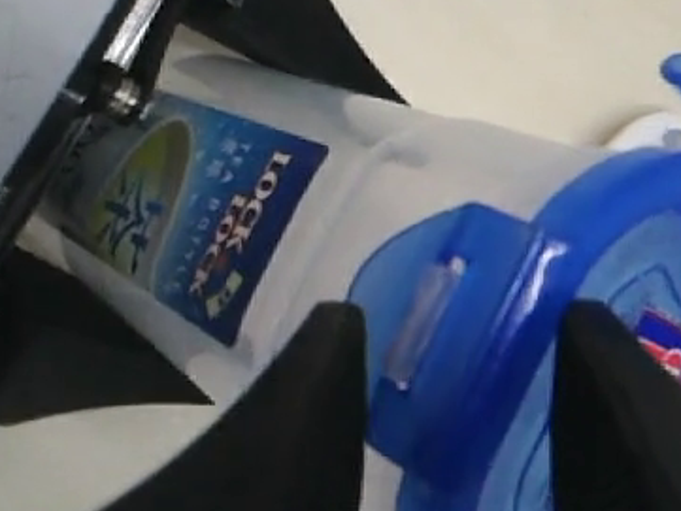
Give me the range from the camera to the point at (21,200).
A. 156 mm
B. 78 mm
A
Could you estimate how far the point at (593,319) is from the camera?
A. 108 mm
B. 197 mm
A
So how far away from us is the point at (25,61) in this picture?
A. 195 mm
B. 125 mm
B
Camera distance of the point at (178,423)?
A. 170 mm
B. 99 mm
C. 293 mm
C
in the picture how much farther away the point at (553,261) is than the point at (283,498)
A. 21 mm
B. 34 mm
B
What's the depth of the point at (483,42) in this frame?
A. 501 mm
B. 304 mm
B
